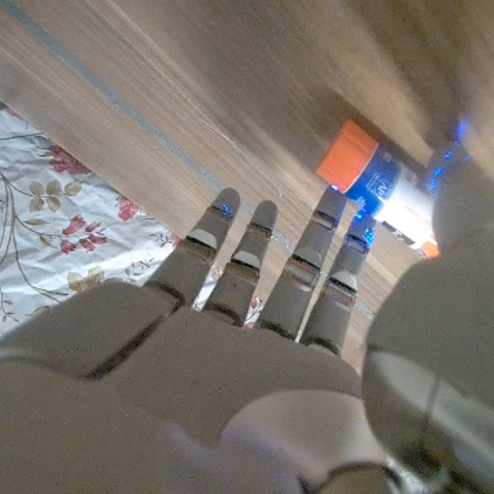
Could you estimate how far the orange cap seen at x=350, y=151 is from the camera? 13.0 cm
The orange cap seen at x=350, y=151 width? 1.6 cm
